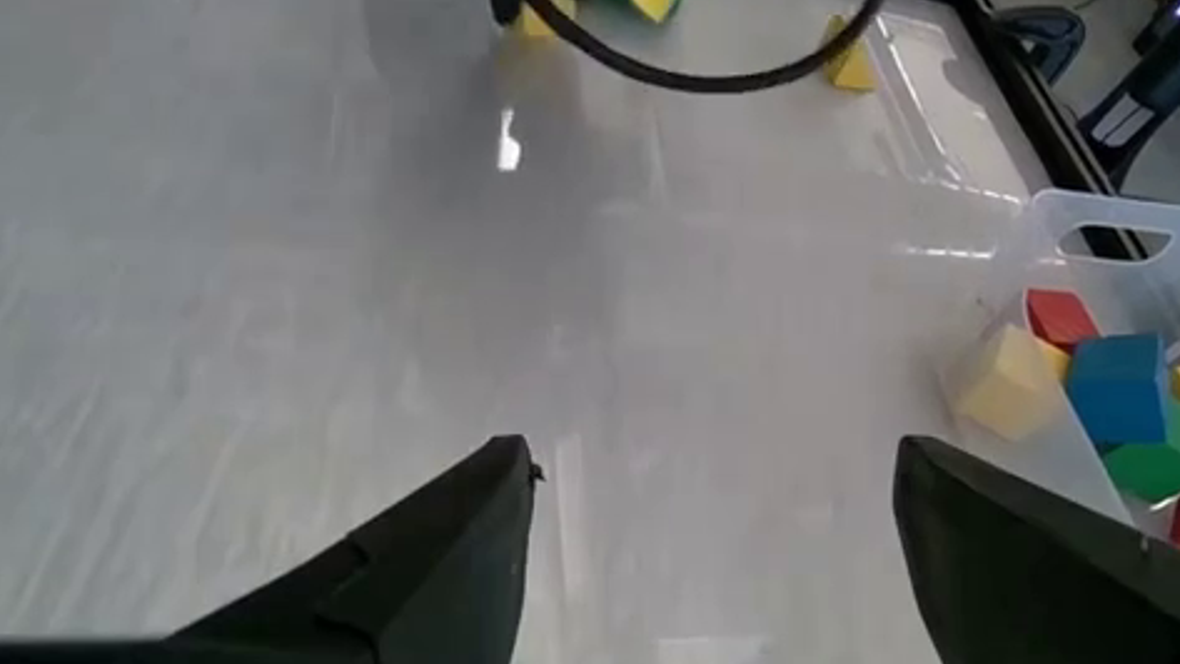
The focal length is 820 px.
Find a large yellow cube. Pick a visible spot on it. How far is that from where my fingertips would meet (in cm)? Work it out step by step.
Where the fingertips would meet: pixel (706, 483), depth ~ 10.9 cm
Large yellow cube: pixel (1009, 393), depth ~ 31.8 cm
Forward = object depth - fingertip depth = 31.8 - 10.9 = 20.9 cm
Right of the fingertips ~ 13.9 cm
Down from the fingertips ~ 0.0 cm
Distance = sqrt(forward**2 + right**2 + down**2) = sqrt(20.9**2 + 13.9**2 + 0.0**2) = 25.1 cm
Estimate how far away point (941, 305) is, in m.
0.383
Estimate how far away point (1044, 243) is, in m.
0.321
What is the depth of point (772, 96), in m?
0.451
